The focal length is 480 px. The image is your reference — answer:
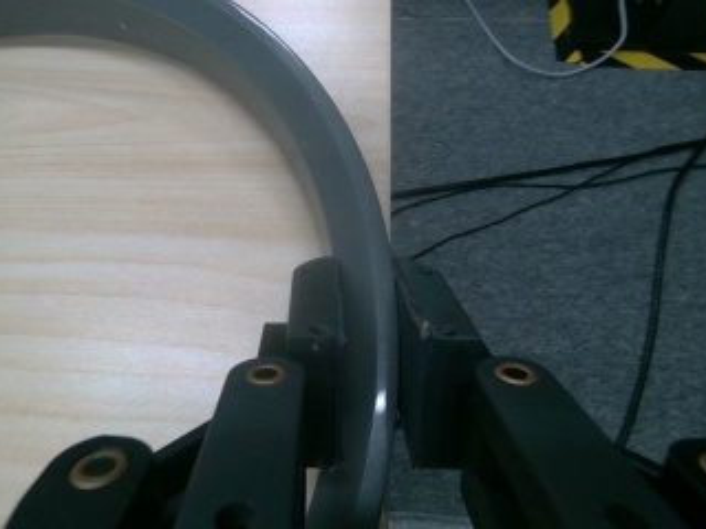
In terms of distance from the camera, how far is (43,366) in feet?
0.378

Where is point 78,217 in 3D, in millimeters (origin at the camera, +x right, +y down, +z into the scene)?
(-80, -14, 134)

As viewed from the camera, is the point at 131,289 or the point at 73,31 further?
the point at 73,31

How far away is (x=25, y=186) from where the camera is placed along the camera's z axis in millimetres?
138

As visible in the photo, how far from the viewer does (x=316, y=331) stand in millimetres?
76

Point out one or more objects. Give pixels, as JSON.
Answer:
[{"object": "ring", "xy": [312, 122]}]

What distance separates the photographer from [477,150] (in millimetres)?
952

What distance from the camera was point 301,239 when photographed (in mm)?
131

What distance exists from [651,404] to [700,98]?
2.150ft

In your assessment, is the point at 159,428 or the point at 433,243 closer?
the point at 159,428

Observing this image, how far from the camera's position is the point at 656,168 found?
94.6 cm

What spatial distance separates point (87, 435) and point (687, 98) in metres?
1.235

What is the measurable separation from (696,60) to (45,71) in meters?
1.280

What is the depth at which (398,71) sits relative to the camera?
1.033 metres

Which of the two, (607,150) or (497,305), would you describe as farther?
(607,150)

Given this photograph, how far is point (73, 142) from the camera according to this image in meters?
0.145

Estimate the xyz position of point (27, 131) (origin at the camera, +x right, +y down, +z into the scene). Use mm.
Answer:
(-106, -43, 147)

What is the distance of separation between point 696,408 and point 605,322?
17.4cm
